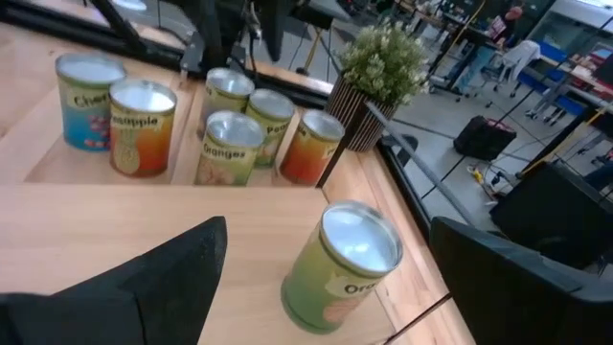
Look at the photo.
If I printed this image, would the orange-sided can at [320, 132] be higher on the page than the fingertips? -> Yes.
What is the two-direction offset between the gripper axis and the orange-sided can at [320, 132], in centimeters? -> 1.1 right, 4.3 down
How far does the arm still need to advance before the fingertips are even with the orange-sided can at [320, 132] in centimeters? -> 33.5
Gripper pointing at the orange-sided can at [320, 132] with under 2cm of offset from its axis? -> No.
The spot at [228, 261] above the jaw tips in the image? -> No.
